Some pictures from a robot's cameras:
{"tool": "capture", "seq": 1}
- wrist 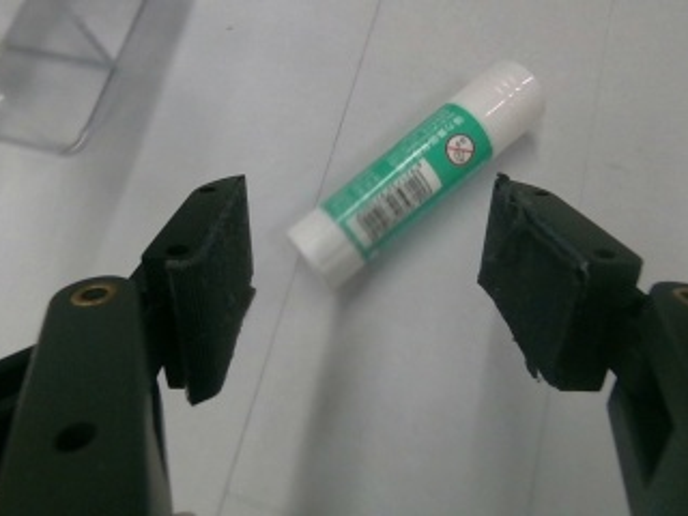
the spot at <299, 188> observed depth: 7 in.
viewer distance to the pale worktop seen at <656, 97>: 7 in.
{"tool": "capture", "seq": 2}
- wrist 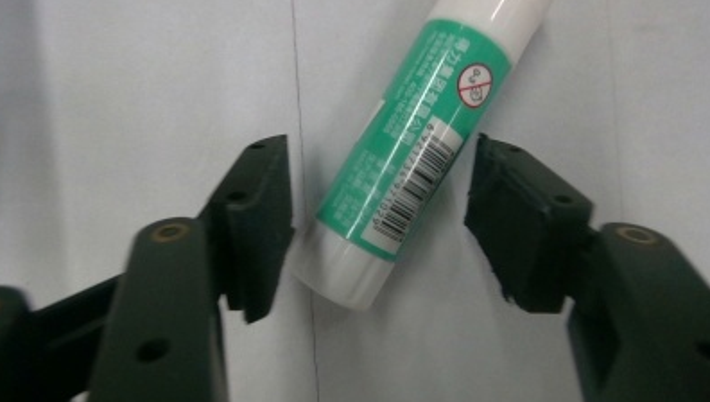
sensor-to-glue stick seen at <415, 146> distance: 4 in.
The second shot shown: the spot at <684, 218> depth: 4 in.
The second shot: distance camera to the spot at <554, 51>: 4 in.
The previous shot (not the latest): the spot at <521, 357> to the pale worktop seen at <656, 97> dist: 4 in.
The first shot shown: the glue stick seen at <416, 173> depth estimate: 6 in.
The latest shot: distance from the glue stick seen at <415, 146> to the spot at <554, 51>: 2 in.
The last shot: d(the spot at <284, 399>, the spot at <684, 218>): 5 in.
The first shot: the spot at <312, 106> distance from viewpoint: 7 in.
